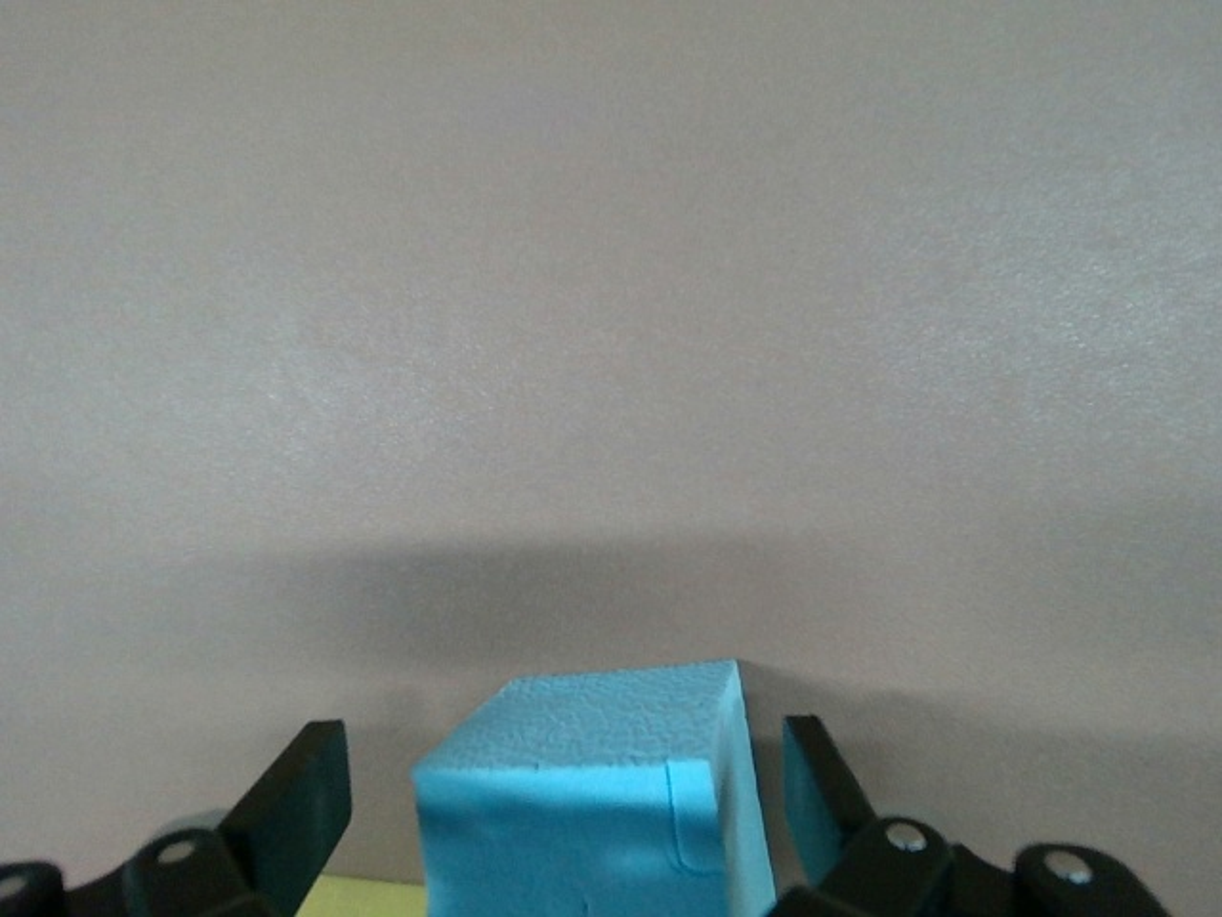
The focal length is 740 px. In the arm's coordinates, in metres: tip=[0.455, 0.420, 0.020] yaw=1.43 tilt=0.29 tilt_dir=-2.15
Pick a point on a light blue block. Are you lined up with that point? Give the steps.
Light blue block: at (583, 803)
Going straight down, the gripper lands at: (566, 730)
Offset right in the image ≈ 0.015 m
Offset up in the image ≈ 0.001 m
Image right, in the arm's axes = (cos(yaw), sin(yaw)) = (cos(1.43), sin(1.43)) = (0.140, 0.990)
Image up, in the arm's axes = (-sin(yaw), cos(yaw)) = (-0.990, 0.140)
Move = offset right · image right + offset up · image up = 0.015 · (0.140, 0.990) + 0.001 · (-0.990, 0.140) = (0.001, 0.015) m
Target = tip + move = (0.455, 0.420) + (0.001, 0.015) = (0.456, 0.435) m
Length of the move = √(0.001² + 0.015²) = 0.015 m
Lined up (within 0.02 m)? 0.015 < 0.02, so yes
